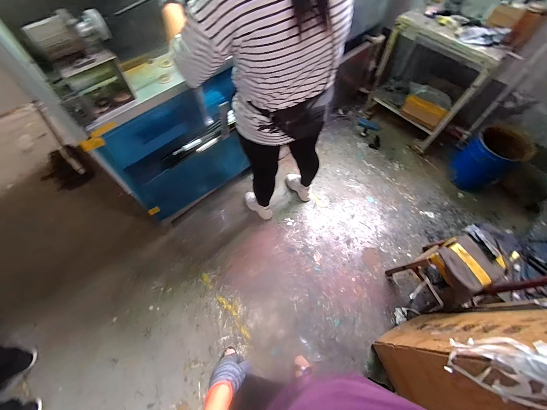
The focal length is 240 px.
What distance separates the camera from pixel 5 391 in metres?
0.960

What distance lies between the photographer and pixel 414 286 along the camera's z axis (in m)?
1.337

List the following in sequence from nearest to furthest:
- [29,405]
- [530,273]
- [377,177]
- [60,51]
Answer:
1. [60,51]
2. [29,405]
3. [530,273]
4. [377,177]

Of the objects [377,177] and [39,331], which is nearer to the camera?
[39,331]

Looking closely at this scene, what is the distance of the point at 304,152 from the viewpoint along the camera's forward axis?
1.277 meters

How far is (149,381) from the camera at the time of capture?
107.9 centimetres

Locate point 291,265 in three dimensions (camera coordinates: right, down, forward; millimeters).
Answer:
(107, 352, 1363)

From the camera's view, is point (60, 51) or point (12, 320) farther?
point (12, 320)

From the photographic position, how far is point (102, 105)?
31.94 inches

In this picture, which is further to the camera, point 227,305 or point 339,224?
point 339,224

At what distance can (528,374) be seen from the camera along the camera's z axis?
48.6cm

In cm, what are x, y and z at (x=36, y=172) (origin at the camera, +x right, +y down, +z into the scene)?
(-156.2, -21.2, 155.3)

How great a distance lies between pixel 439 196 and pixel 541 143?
0.884 m

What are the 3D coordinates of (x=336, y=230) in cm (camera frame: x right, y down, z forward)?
(40.6, 16.1, 151.0)

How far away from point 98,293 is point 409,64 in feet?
8.227

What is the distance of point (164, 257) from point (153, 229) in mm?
229

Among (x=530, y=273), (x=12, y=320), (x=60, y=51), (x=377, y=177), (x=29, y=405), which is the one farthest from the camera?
(x=377, y=177)

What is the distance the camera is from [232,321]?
1231 millimetres

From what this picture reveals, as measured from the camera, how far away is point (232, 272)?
4.448 ft

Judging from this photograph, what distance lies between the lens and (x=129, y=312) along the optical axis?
121.9 centimetres

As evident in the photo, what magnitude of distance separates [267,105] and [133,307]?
1213mm

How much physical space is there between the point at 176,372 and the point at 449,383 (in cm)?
108.7

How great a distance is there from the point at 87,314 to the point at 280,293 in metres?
0.995
